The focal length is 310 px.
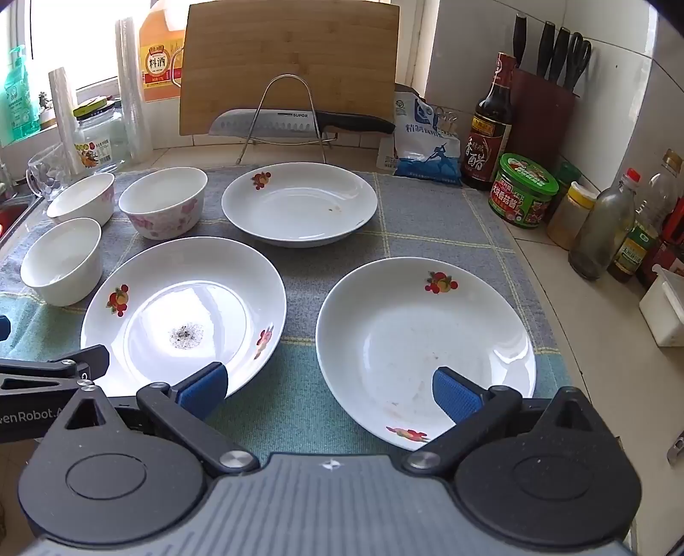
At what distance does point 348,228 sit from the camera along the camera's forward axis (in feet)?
1.110

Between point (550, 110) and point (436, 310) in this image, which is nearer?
point (436, 310)

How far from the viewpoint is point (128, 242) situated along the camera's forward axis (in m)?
0.320

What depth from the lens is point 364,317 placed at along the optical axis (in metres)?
0.260

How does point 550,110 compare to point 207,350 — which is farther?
point 550,110

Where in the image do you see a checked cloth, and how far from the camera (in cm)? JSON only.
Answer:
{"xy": [428, 213], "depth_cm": 39.3}

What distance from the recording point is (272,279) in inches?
10.03

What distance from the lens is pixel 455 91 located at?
45.2cm

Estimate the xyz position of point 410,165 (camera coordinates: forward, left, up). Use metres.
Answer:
(0.449, -0.121, 0.193)

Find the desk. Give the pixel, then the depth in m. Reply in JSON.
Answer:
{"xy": [573, 376], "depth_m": 0.237}

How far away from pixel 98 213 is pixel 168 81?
0.314 meters

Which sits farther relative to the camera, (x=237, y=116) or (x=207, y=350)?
(x=237, y=116)

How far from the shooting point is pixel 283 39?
0.374m

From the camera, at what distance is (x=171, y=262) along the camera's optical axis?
27.5cm

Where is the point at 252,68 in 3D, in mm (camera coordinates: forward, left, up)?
(391, 120, 344)

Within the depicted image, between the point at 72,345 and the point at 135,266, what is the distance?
3.96 inches

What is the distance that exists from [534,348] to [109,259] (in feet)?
1.505

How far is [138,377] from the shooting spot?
0.206m

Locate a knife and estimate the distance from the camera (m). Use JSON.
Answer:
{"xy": [295, 122], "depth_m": 0.432}

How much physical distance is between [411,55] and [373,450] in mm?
649
